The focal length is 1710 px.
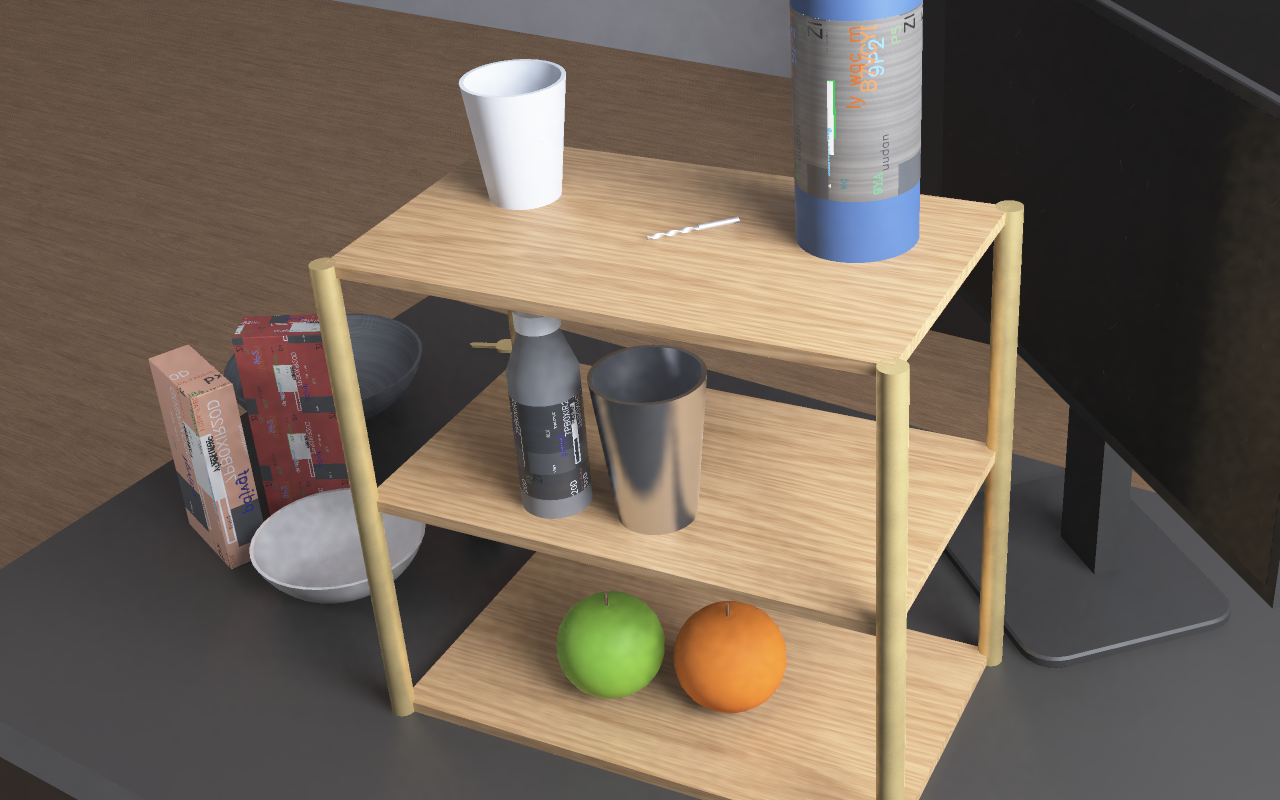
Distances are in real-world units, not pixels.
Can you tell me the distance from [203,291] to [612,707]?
2.900 meters

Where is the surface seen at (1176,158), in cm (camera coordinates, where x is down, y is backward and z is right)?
(-15.2, -107.4, 33.7)

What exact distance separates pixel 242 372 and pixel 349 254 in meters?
0.351

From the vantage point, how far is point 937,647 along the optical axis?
127.2 cm

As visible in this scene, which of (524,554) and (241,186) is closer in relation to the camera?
(524,554)

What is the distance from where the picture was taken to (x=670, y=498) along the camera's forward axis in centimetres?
109.5

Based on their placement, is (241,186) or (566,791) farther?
(241,186)

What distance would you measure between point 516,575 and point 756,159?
309.1 cm

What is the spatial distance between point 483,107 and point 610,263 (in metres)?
0.136

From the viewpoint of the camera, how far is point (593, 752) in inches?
47.26

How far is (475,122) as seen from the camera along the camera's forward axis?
3.619ft

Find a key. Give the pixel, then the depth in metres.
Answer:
(499, 345), 1.731 metres

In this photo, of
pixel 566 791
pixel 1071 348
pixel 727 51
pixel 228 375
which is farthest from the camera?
pixel 727 51

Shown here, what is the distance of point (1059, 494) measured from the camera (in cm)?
142.7

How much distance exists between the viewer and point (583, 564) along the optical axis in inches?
54.81

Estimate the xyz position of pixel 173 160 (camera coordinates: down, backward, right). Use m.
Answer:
(-0.648, -4.631, -1.262)

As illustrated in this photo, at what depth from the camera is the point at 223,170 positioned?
14.912ft

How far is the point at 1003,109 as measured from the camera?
4.266 ft
